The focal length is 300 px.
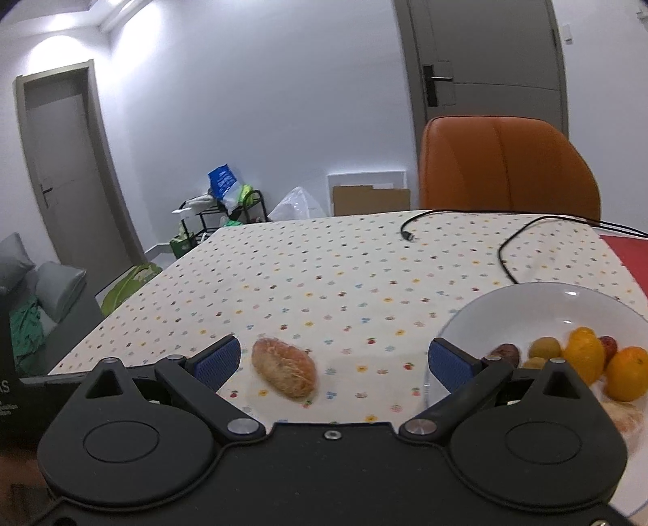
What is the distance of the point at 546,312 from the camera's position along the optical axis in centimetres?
20.6

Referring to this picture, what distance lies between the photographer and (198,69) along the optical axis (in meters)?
1.596

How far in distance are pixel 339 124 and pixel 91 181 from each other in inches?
87.63

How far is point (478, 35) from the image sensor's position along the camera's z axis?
1.073m

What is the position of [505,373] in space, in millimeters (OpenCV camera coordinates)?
(52, 32, 76)

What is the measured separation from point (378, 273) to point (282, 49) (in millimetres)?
1704

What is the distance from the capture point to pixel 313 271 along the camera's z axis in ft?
1.252

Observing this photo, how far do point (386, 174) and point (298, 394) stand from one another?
5.175ft

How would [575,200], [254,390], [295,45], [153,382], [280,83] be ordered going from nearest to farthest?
[153,382] → [254,390] → [575,200] → [295,45] → [280,83]

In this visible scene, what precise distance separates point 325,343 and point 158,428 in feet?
0.724

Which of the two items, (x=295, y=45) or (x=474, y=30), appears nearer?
(x=474, y=30)

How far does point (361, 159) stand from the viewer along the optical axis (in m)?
1.647

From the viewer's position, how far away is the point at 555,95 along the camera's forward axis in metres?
1.078

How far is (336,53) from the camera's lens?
1360mm

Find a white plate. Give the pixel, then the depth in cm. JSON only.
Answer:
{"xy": [466, 324], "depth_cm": 20.5}

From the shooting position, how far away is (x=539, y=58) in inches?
39.66

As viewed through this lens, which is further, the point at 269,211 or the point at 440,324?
the point at 269,211

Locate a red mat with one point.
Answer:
(630, 253)

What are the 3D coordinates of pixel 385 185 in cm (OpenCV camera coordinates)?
(29.8, -46.8, 165.9)
